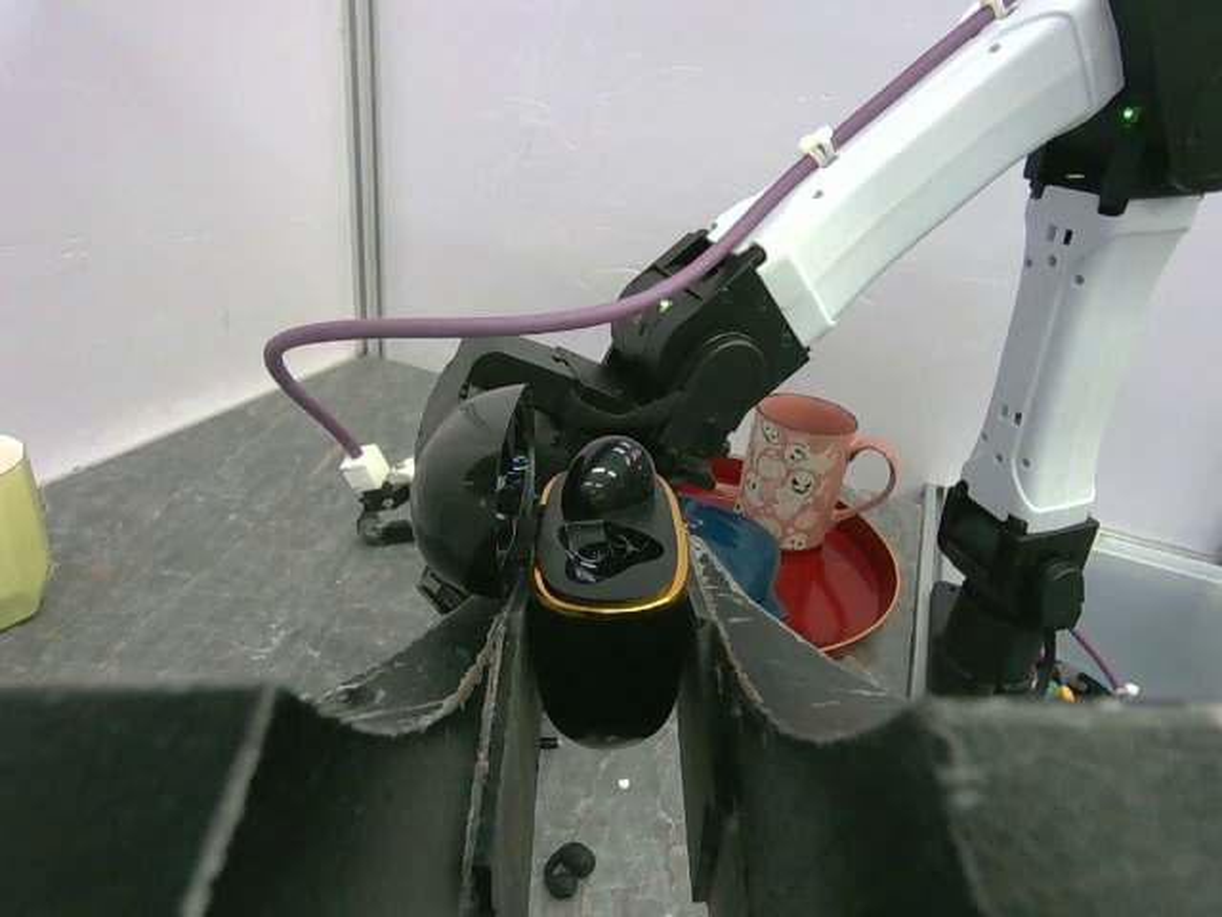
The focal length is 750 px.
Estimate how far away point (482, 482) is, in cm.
12.8
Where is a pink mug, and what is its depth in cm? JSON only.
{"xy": [804, 447], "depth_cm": 60.6}
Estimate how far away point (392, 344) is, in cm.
100.4
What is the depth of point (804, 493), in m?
0.625
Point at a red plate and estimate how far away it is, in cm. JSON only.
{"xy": [837, 591], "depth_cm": 61.6}
